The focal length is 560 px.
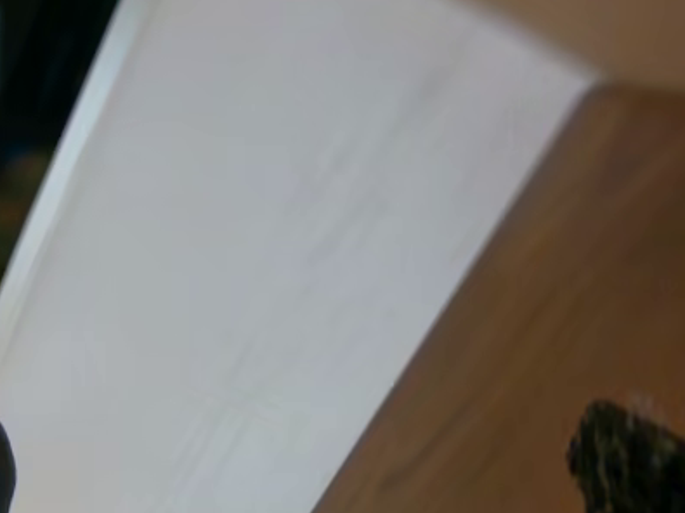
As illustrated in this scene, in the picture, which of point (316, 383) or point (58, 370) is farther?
point (316, 383)

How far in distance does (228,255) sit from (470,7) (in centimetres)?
28.5

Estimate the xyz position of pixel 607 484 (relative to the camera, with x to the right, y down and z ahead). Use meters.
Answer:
(0.037, 0.032, 0.084)

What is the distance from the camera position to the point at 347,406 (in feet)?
1.90

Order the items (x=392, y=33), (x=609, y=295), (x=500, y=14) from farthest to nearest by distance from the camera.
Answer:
(x=392, y=33), (x=500, y=14), (x=609, y=295)

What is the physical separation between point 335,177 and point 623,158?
8.66 inches

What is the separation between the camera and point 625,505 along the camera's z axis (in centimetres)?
7.9

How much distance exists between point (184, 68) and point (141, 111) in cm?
5.0

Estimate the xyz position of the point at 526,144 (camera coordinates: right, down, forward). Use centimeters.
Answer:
(16.4, -10.1, 52.9)

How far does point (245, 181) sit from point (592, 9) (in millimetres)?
279

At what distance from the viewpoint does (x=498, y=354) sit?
1.471 ft

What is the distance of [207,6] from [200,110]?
8.0 centimetres

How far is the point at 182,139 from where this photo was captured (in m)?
0.46

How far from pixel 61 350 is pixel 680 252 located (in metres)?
0.47

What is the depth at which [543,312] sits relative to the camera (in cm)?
42.7

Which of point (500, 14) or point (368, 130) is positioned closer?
point (500, 14)

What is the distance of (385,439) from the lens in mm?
528

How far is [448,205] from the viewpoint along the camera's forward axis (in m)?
0.54

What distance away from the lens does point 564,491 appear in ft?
1.16

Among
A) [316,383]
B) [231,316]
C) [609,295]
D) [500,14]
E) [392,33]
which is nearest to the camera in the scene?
[609,295]

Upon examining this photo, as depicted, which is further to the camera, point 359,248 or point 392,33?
point 359,248

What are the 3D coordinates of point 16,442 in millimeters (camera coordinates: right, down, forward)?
(-303, 174, 491)

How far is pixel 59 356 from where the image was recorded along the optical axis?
0.48 metres
